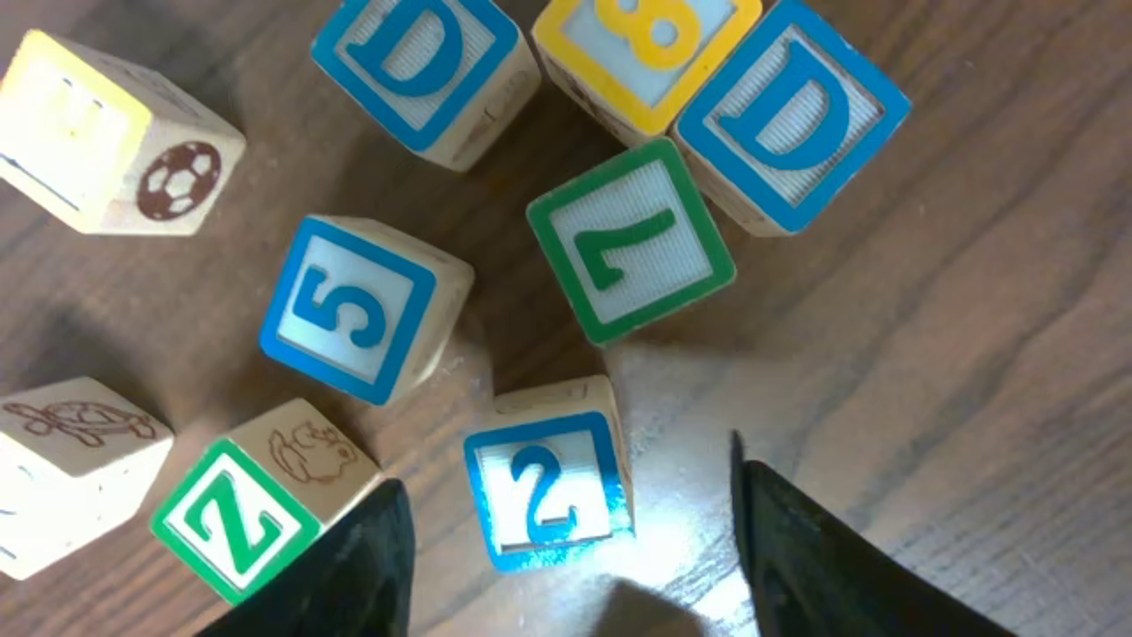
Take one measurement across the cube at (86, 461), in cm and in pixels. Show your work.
Physical size ≈ 4.2 cm
Edge pixels: (86, 379), (86, 544)
Size in pixels = 544 − 379 = 165 px
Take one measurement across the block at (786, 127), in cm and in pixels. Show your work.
Physical size ≈ 3.0 cm
Edge pixels: (722, 69), (847, 182)
Size in pixels = √((847 − 722)² + (182 − 69)²) = 169 px
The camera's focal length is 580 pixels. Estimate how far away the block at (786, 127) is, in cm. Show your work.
Distance = focal length × physical size ÷ size in pixels = 580 × 3.0 ÷ 169 = 10.3 cm
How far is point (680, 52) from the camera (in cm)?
10.2
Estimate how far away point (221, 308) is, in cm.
14.8
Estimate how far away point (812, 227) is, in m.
0.133
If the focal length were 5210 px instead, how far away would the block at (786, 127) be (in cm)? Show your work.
Distance = focal length × physical size ÷ size in pixels = 5210 × 3.0 ÷ 169 = 92.5 cm
